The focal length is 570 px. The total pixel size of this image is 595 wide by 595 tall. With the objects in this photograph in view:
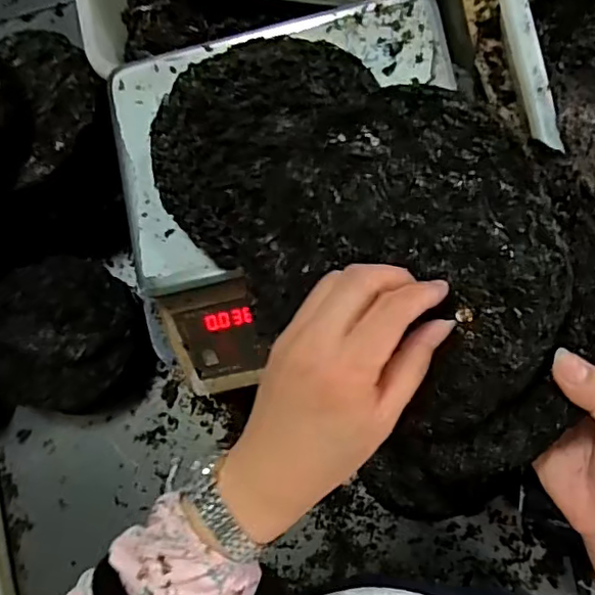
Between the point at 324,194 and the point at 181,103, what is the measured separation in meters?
0.26

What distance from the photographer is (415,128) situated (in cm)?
32.0

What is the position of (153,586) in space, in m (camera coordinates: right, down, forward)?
(-0.073, 0.150, 0.288)

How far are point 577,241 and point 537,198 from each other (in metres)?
0.03

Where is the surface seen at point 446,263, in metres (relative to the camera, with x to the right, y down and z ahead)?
(0.084, -0.018, 0.316)

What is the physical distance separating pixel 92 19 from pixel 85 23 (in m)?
0.02

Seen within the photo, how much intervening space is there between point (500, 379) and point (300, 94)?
0.34 m

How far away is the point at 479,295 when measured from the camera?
30.6 cm

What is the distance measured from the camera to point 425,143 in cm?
31.7

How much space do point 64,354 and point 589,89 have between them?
0.67 meters

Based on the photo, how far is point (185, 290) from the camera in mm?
576

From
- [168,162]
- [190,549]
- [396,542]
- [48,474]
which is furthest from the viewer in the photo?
[48,474]

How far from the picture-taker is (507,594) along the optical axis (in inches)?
27.02

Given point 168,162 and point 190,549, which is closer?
point 190,549

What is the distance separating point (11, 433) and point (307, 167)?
0.72 meters

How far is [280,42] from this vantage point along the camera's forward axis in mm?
547

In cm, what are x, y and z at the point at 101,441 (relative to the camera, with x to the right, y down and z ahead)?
(-28.1, 21.4, 84.5)

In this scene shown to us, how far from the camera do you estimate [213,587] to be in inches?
11.37

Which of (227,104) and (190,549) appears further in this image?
(227,104)

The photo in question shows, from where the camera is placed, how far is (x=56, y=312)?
79.8cm

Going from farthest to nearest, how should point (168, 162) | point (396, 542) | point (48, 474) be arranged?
1. point (48, 474)
2. point (396, 542)
3. point (168, 162)

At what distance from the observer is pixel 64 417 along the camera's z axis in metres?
0.86
